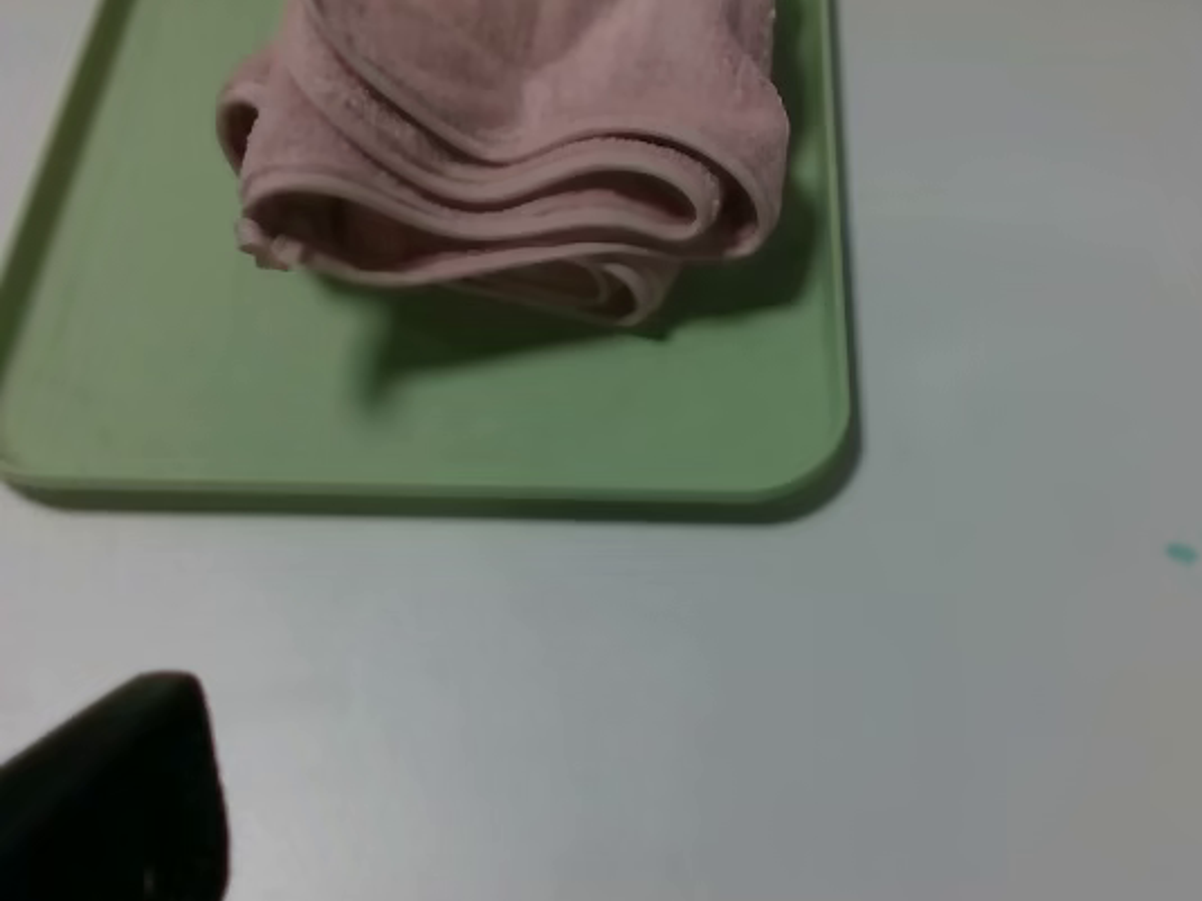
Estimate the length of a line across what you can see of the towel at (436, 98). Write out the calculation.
Actual size ~ 15.9 cm
Endpoints: (221, 98), (780, 98)
Size in pixels = 780 - 221 = 559 px
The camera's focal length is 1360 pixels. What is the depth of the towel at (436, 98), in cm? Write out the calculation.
Depth = focal length * actual size / size in pixels = 1360 * 15.9 / 559 = 38.7 cm
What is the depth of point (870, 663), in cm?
36.0
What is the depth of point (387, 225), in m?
0.392
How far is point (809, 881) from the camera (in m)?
0.330
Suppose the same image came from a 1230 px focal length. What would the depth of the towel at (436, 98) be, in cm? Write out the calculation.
Depth = focal length * actual size / size in pixels = 1230 * 15.9 / 559 = 35.0 cm
